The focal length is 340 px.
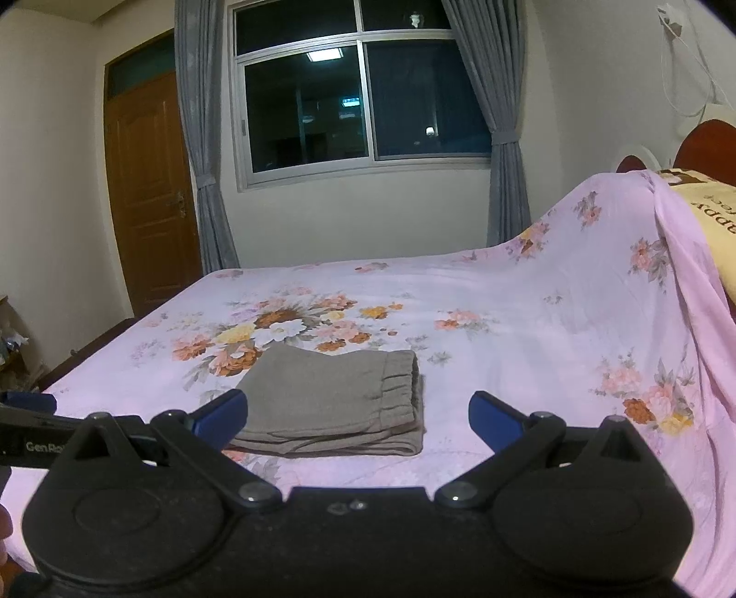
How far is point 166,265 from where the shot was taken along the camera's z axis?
227.5 cm

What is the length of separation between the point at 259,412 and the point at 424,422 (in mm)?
249

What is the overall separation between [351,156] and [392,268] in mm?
1147

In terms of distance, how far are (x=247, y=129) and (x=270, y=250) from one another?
0.863 metres

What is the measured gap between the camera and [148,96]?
1.816 meters

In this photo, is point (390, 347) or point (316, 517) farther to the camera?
point (390, 347)

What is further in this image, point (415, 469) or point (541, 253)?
point (541, 253)

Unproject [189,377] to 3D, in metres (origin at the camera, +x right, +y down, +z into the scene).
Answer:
(-0.366, 0.137, 0.657)

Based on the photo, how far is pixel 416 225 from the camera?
207.1 centimetres

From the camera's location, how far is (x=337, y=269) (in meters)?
1.336

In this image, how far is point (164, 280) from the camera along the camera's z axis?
2.321 m

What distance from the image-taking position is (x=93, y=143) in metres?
1.889

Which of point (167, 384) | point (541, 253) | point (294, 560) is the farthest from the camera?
point (541, 253)

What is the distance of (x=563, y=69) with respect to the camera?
1392 mm

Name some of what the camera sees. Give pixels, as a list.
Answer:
- yellow pillow (709, 207)

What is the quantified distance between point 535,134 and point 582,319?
1.741 meters

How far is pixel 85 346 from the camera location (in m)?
1.999

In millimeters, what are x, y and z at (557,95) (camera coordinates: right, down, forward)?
(1241, -1374, 1569)
